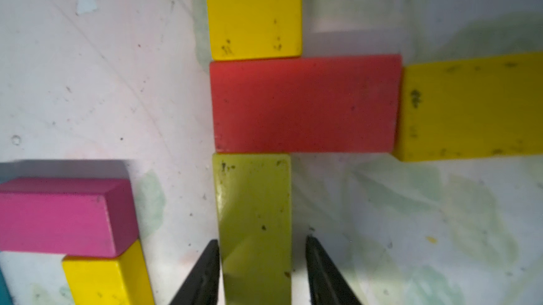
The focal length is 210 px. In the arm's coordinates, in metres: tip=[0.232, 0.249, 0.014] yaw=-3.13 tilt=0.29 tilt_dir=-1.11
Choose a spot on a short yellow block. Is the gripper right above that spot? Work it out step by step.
Short yellow block: pixel (107, 282)
Spot straight below the gripper: (256, 245)
Offset right in the picture ≈ -0.066 m
Offset up in the picture ≈ -0.016 m
Picture right, in the arm's axes = (cos(yaw), sin(yaw)) = (cos(-3.13), sin(-3.13)) = (-1.000, -0.012)
Picture up, in the arm's axes = (-sin(yaw), cos(yaw)) = (0.012, -1.000)
Move = offset right * picture right + offset up * picture up = -0.066 * (-1.000, -0.012) + (-0.016) * (0.012, -1.000) = (0.066, 0.017) m
New position = tip + move = (0.232, 0.249) + (0.066, 0.017) = (0.298, 0.266) m
Length of the move = sqrt(0.066^2 + 0.017^2) = 0.068 m
Lined up (within 0.02 m)? 0.068 >= 0.02, so no
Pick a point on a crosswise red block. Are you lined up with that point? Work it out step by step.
Crosswise red block: pixel (288, 104)
Spot straight below the gripper: (256, 245)
Offset right in the picture ≈ 0.012 m
Offset up in the picture ≈ 0.061 m
Picture right, in the arm's axes = (cos(yaw), sin(yaw)) = (cos(-3.13), sin(-3.13)) = (-1.000, -0.012)
Picture up, in the arm's axes = (-sin(yaw), cos(yaw)) = (0.012, -1.000)
Move = offset right * picture right + offset up * picture up = 0.012 * (-1.000, -0.012) + 0.061 * (0.012, -1.000) = (-0.011, -0.061) m
New position = tip + move = (0.232, 0.249) + (-0.011, -0.061) = (0.221, 0.188) m
Length of the move = sqrt((-0.011)^2 + (-0.061)^2) = 0.062 m
Lined up (within 0.02 m)? 0.062 >= 0.02, so no
